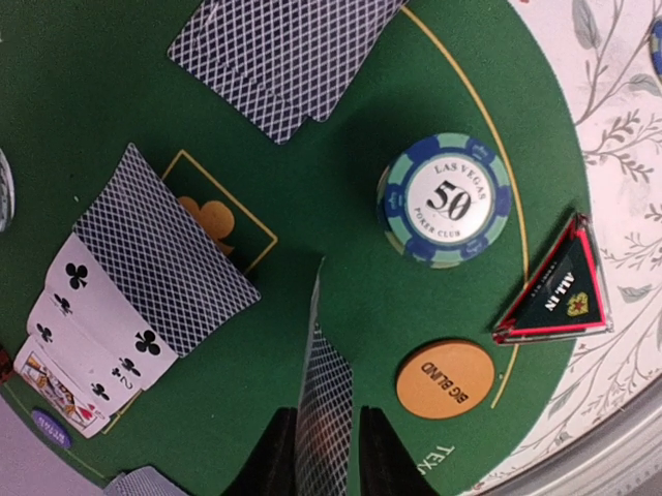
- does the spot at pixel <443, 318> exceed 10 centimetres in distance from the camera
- Yes
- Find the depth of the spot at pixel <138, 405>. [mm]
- Roughly 188 millimetres
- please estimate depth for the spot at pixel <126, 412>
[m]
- Roughly 0.192 metres
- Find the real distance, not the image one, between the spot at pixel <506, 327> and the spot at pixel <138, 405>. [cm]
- Roughly 21.8 centimetres
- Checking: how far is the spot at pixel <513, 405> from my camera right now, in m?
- Roughly 0.161 metres
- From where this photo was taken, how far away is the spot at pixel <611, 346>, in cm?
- Roughly 14.6 centimetres
